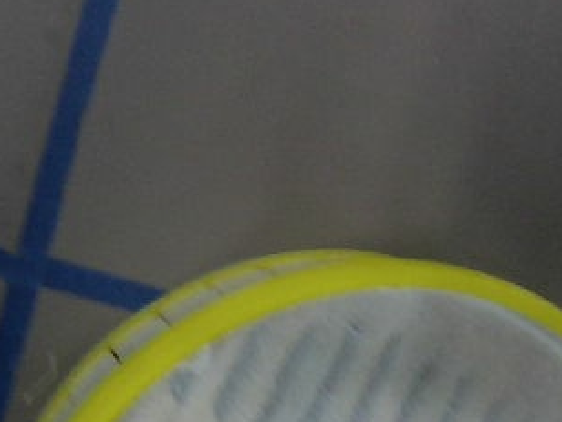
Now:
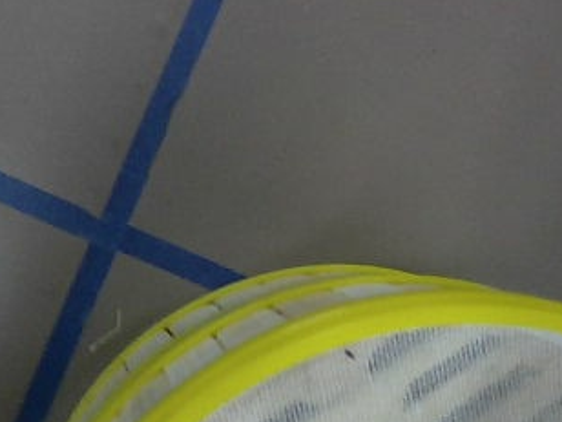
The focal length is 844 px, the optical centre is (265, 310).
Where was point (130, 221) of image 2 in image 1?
[50, 253]
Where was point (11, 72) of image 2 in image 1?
out of view
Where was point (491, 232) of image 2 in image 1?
[446, 213]
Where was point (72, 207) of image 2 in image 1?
out of view
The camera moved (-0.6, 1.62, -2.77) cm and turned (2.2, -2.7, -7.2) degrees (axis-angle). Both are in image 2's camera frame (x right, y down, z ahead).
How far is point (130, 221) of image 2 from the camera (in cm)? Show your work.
Match in image 1: (50, 253)
Lens distortion: small
With the camera's turn undone = (50, 253) rotated by (-2.2, 2.7, 7.2) degrees = (99, 262)
Parallax in y = 262 - 221 = 41 px
Pixels from centre = 262 - 310 = -48 px
Depth = (focal length * move down - pixels from centre * move ahead) / parallax = (844 * 1.62 - (-48) * (-2.77)) / 41 = (1367.28 - 132.96) / 41 = 1234.32 / 41 = 30.1 cm
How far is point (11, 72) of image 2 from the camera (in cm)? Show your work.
Match in image 1: out of view, so can't triangulate
Estimated depth: about 29.4 cm
